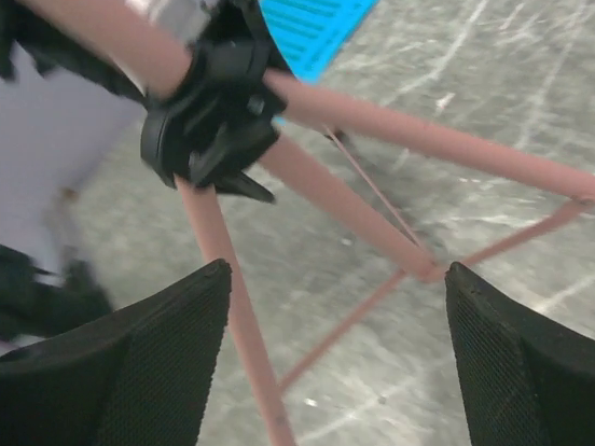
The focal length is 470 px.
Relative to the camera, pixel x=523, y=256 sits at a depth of 33 centimetres.
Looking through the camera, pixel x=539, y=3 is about 41 centimetres away.
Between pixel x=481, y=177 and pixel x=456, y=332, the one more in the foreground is pixel x=456, y=332.
